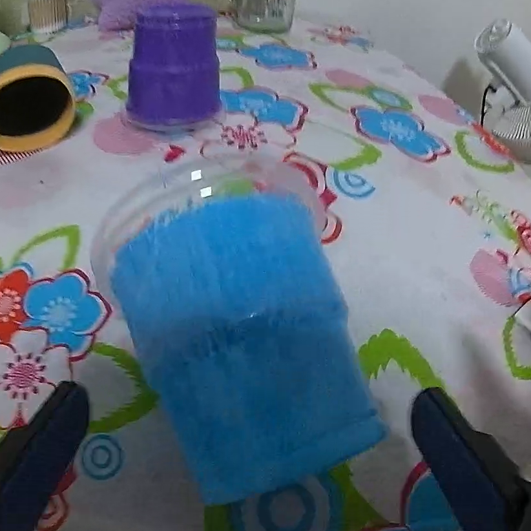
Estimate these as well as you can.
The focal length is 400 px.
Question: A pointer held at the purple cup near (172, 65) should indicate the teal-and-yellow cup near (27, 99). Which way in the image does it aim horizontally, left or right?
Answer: left

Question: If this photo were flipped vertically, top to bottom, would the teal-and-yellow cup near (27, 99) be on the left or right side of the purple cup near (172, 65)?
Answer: left

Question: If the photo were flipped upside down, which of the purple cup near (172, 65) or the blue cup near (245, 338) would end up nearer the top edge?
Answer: the blue cup

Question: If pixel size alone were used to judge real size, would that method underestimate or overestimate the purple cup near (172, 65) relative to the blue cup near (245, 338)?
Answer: underestimate

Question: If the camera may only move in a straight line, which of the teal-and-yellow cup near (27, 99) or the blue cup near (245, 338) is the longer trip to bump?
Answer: the teal-and-yellow cup

